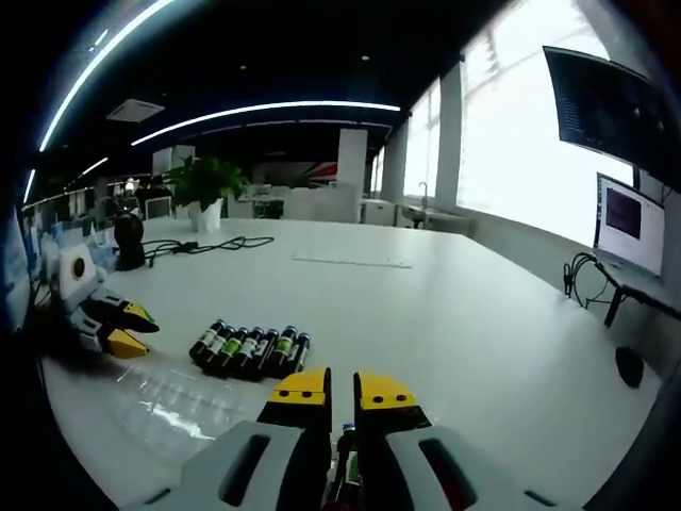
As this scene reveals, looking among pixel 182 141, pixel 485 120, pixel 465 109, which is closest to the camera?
pixel 485 120

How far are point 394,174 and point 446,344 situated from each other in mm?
5057

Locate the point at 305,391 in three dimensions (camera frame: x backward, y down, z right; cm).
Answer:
(-8.1, 5.4, -1.8)

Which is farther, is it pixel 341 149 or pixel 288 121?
pixel 341 149

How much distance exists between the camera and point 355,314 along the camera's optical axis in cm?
32.4

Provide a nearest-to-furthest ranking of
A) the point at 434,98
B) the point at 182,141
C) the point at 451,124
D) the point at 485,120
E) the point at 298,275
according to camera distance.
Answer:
the point at 298,275 < the point at 485,120 < the point at 451,124 < the point at 434,98 < the point at 182,141

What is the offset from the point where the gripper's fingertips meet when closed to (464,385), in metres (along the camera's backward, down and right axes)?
(-0.061, 0.075, 0.108)

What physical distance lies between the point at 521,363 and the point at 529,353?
32mm

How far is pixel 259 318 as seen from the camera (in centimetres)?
28.7

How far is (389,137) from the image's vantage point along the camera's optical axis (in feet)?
17.016

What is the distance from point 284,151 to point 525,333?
6.255 meters

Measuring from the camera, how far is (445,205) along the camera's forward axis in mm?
2357

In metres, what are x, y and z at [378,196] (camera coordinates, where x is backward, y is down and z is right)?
(-5.913, -1.786, 0.758)

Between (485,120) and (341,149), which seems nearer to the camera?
(485,120)

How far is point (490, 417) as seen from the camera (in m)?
0.142

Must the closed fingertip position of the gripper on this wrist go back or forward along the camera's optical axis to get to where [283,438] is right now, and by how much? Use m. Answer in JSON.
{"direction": "back", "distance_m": 0.076}

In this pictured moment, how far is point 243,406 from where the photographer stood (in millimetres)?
151

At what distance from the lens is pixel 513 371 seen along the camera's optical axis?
7.77 inches

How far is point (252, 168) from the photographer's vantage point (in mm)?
5362

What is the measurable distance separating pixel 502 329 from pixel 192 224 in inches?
42.27

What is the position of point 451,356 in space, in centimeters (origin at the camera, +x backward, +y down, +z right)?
(-23.7, 11.4, 12.3)

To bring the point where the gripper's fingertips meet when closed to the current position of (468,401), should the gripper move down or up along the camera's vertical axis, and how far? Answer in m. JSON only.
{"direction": "down", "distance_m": 0.082}

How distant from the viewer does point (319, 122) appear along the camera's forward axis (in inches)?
185.05

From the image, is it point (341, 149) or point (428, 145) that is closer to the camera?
point (428, 145)

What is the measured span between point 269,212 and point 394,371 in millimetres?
4019

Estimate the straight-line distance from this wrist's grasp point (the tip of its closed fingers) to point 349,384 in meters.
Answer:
0.093

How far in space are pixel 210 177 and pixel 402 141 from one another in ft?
14.634
